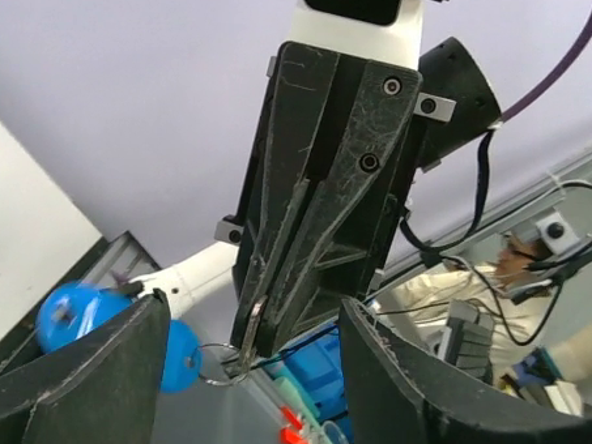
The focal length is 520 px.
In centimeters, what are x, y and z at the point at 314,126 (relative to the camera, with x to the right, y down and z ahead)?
(0.7, -3.6, 19.6)

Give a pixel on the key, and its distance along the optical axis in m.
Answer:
(250,341), 0.154 m

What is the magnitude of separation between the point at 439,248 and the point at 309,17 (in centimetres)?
59.6

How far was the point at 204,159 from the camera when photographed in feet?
2.58

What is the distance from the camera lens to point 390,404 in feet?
0.28

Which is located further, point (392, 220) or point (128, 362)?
point (392, 220)

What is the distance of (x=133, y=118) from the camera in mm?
767

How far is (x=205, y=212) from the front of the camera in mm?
820

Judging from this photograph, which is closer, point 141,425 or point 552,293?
point 141,425

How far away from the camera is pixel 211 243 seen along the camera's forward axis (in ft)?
2.76

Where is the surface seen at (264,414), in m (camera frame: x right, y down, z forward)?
(-0.057, 0.348, 0.909)

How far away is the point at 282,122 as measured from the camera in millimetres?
197

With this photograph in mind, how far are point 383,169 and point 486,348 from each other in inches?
30.06

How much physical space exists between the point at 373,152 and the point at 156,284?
0.39 metres

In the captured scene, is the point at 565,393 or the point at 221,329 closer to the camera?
the point at 221,329

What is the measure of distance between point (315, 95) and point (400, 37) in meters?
0.05

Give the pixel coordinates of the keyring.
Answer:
[220, 368]

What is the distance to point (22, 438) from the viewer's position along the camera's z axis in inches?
2.43

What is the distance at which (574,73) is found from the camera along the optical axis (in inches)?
27.39
